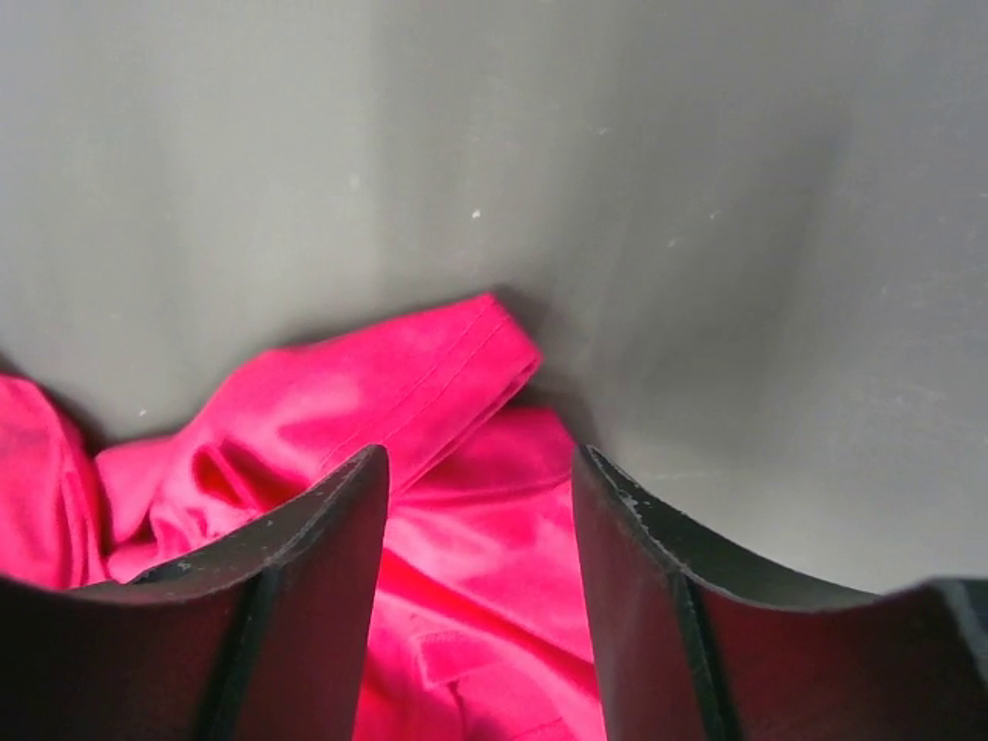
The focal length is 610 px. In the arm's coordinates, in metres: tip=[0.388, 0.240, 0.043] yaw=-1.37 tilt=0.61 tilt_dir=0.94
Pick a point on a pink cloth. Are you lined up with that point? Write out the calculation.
Pink cloth: pixel (479, 647)
Where the gripper would land if lowered straight down: (510, 422)
Offset right in the picture ≈ -0.009 m
Offset up in the picture ≈ -0.090 m
Picture right, in the arm's axes = (cos(yaw), sin(yaw)) = (cos(-1.37), sin(-1.37)) = (0.199, -0.980)
Picture up, in the arm's axes = (-sin(yaw), cos(yaw)) = (0.980, 0.199)
Move = offset right × picture right + offset up × picture up = -0.009 × (0.199, -0.980) + (-0.090) × (0.980, 0.199) = (-0.090, -0.009) m
Target = tip + move = (0.388, 0.240) + (-0.090, -0.009) = (0.298, 0.231) m
Distance to move = √((-0.090)² + (-0.009)²) = 0.090 m
Lined up (within 0.02 m)? 0.090 ≥ 0.02, so no
